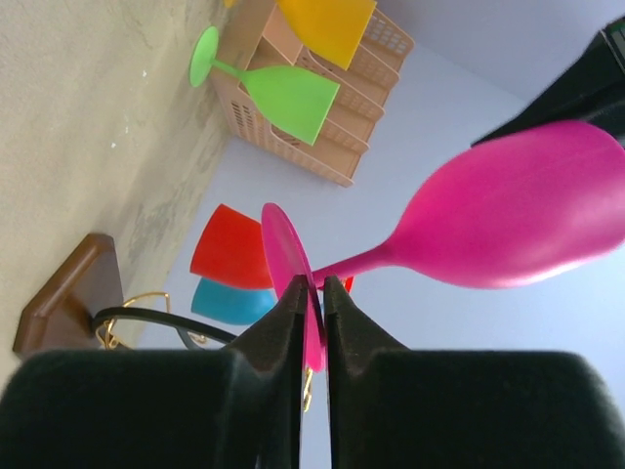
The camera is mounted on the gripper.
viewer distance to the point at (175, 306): 0.817 metres
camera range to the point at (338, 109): 0.842 metres
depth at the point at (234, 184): 0.829 metres
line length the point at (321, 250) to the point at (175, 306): 0.337 metres
